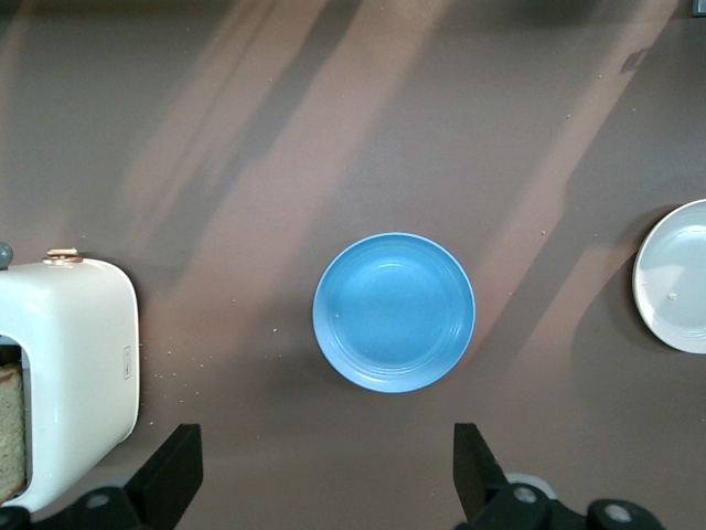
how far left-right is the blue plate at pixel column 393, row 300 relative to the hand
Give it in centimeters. right 6
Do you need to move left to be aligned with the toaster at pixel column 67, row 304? Yes.
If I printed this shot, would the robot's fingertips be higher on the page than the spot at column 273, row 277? No.
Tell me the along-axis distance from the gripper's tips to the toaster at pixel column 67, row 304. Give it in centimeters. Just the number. 23
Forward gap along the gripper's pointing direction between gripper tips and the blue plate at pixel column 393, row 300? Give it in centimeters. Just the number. 38
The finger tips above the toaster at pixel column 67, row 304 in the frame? No.
